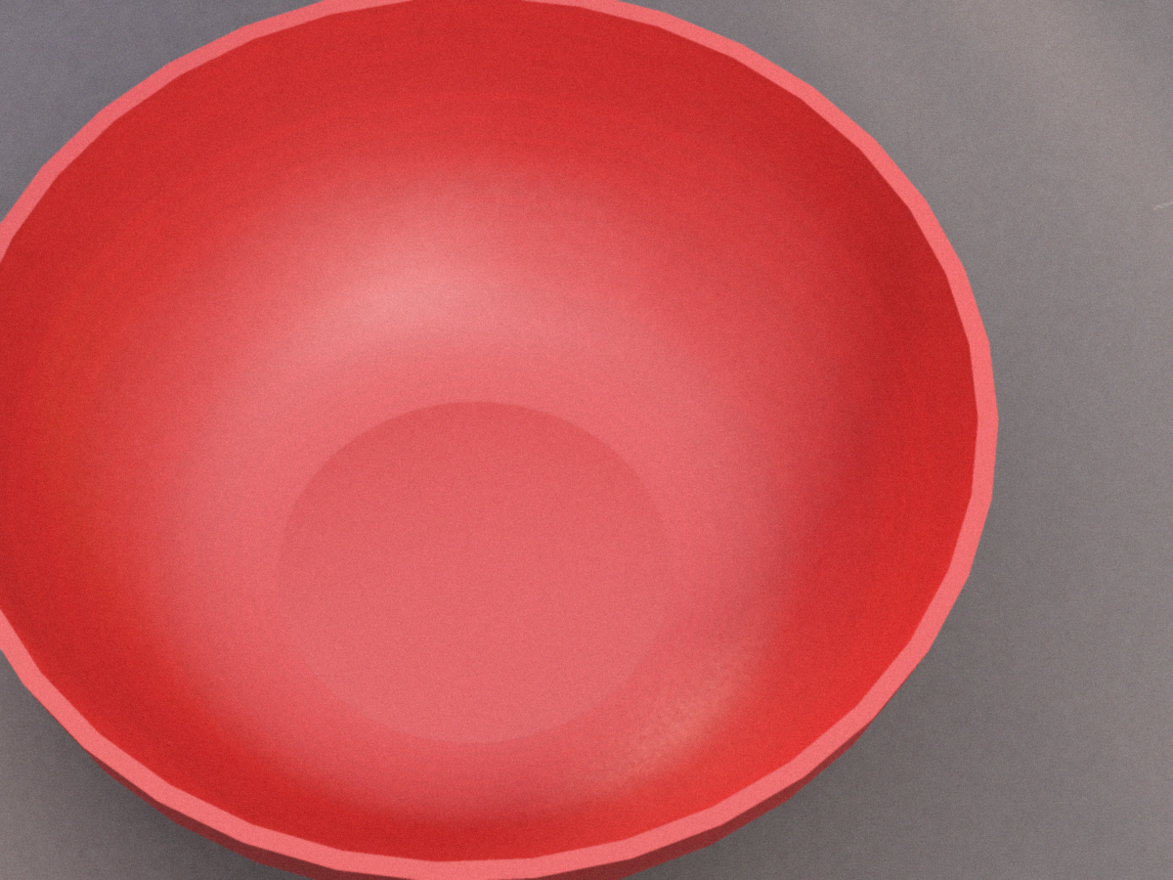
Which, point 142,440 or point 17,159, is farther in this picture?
point 17,159

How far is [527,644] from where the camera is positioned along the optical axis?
610mm

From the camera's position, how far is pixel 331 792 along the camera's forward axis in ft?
1.934

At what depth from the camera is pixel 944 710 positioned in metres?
0.608

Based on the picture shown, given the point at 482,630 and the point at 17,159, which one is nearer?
the point at 482,630

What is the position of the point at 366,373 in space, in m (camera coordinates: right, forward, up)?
(-0.037, 0.635, 0.011)

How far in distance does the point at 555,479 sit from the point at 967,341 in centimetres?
8.1

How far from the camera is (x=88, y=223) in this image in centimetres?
60.5

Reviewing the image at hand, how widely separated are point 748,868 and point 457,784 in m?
0.047

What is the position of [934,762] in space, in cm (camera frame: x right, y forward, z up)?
(5.5, 60.4, -5.1)

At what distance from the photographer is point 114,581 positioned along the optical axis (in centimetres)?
60.0

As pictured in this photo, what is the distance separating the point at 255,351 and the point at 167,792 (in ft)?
0.364

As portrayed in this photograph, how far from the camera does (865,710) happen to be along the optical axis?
54.7 centimetres

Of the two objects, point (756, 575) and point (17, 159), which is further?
point (17, 159)

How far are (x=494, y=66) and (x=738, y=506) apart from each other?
0.270ft

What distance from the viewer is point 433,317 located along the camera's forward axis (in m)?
0.637

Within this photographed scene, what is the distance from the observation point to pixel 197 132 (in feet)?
2.017

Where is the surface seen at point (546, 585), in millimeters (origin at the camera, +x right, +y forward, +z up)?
(-6, 615, -23)

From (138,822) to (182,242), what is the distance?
0.311 feet

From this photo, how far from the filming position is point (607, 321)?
2.083 feet

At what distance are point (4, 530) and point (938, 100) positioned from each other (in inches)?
7.52
